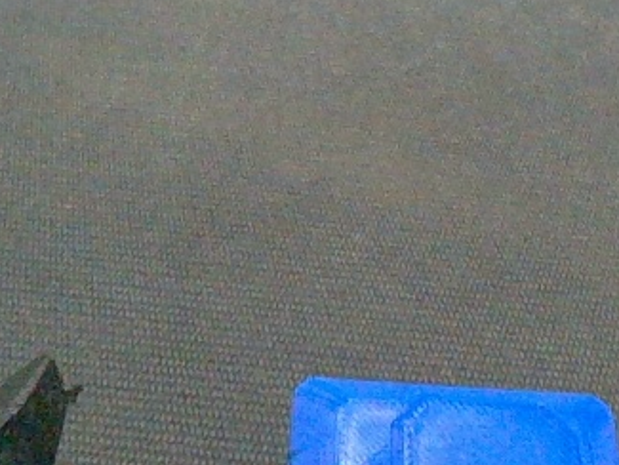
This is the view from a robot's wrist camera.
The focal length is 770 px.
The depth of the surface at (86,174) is 8.9 inches.
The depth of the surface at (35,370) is 3.7 inches.
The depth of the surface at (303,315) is 7.6 inches.
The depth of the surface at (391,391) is 3.7 inches.
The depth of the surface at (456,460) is 3.1 inches.
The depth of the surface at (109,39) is 10.8 inches.
